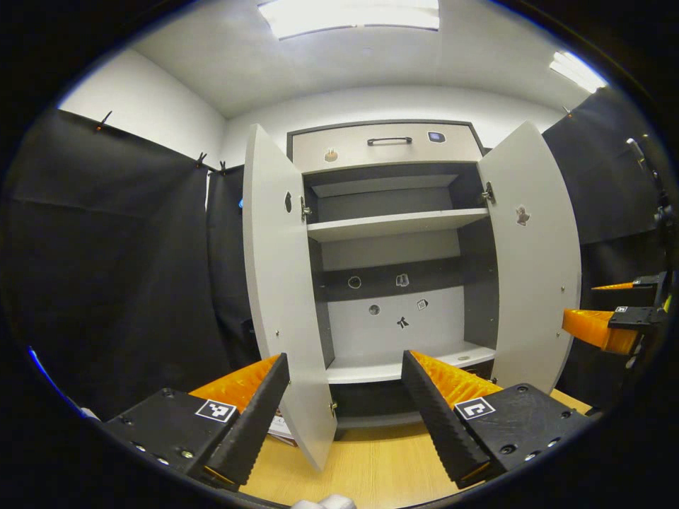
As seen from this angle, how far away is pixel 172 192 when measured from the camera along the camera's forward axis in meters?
0.840

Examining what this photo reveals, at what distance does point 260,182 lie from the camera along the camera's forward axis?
0.979 feet

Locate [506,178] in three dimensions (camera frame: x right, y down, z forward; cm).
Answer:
(34.5, -18.4, 35.5)

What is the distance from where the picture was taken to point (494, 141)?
1460 millimetres

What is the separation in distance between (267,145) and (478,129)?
210.4cm

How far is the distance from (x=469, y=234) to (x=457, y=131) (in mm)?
358

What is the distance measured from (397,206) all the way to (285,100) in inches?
73.95

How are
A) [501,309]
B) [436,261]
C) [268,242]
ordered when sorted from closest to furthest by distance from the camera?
[268,242] → [501,309] → [436,261]

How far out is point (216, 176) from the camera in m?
1.111

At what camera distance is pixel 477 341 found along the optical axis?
1.892 feet

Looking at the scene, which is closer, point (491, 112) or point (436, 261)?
point (436, 261)

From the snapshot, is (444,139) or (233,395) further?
(444,139)

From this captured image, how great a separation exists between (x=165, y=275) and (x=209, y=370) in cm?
55.1

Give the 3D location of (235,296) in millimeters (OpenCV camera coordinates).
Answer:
(-530, 239, 1044)

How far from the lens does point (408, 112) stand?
1.555m

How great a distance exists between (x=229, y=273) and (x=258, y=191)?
35.68 inches

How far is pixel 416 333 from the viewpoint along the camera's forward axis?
2.415ft

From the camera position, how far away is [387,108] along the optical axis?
1575mm

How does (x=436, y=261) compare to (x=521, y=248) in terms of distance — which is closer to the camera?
(x=521, y=248)

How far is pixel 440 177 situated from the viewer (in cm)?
62.5

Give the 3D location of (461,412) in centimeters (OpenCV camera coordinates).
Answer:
(4.6, 7.0, 5.7)

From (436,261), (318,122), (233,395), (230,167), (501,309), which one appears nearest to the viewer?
(233,395)

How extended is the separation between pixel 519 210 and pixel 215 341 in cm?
128.7
